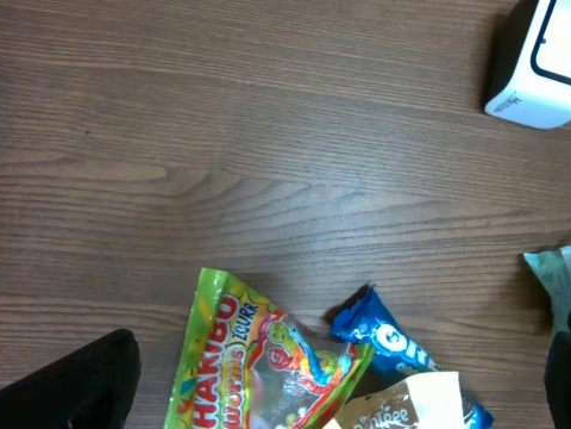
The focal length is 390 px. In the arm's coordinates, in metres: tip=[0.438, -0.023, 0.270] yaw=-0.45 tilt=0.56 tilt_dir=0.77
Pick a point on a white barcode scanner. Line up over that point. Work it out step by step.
White barcode scanner: at (558, 36)
Going straight down, the gripper lands at: (275, 269)
Error right in the image ~ 0.247 m
Error up in the image ~ 0.216 m
Image right, in the arm's axes = (cos(yaw), sin(yaw)) = (cos(-0.45), sin(-0.45)) = (0.900, -0.435)
Image up, in the arm's axes = (-sin(yaw), cos(yaw)) = (0.435, 0.900)
Move = error right * image right + error up * image up = 0.247 * (0.900, -0.435) + 0.216 * (0.435, 0.900) = (0.316, 0.087) m
Goal = tip + move = (0.438, -0.023) + (0.316, 0.087) = (0.754, 0.064) m
Length of the move = sqrt(0.316**2 + 0.087**2) = 0.328 m
Already lined up (within 0.02 m)? 0.328 >= 0.02, so no
